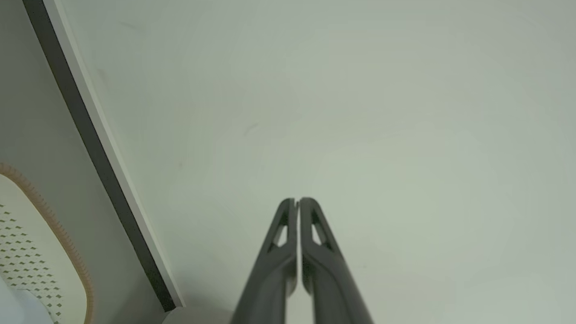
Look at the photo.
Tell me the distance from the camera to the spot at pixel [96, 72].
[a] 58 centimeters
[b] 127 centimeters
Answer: [a]
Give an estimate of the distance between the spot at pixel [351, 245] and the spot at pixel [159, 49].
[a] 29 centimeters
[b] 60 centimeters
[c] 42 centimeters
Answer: [b]
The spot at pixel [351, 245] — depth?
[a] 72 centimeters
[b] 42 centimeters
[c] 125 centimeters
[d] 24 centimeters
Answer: [a]
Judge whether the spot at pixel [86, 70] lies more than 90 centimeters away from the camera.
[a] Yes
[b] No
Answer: [b]
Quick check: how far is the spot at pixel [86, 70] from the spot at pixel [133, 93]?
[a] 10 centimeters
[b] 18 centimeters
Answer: [a]
